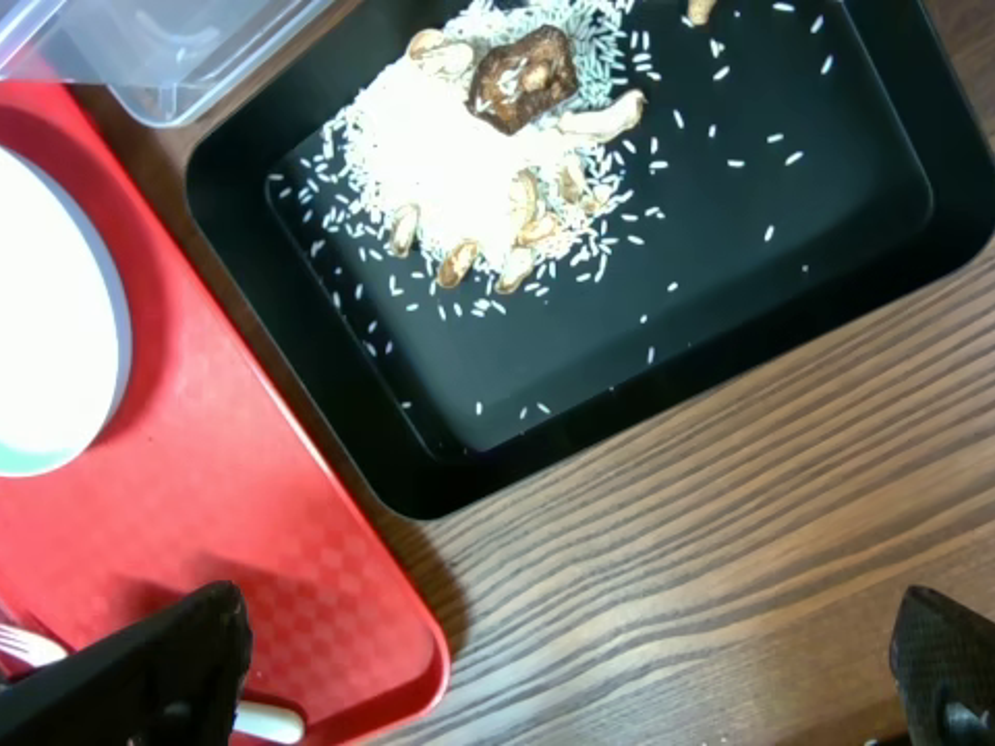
### to point at the black tray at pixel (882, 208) how must the gripper move in left right and up down
Right 4.7 inches / up 0.8 inches

### How far in front of the tool tip does the black tray sit along the gripper's pointing direction, ignoring sideways offset?
Approximately 7.5 inches

